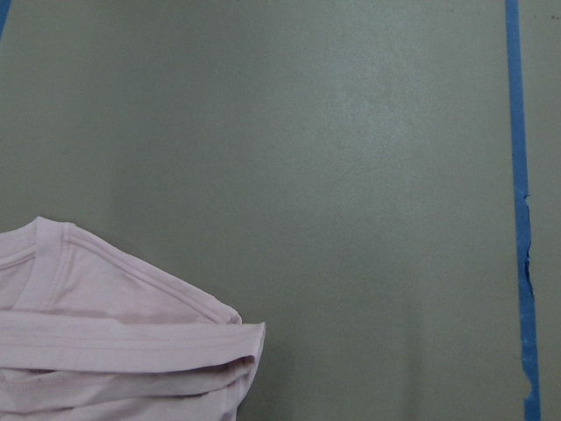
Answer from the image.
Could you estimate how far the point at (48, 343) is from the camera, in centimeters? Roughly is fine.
Roughly 26 centimeters from the viewpoint.
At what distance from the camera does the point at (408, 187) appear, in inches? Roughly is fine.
The point at (408, 187) sits about 11 inches away.
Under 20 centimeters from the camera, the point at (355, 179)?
no
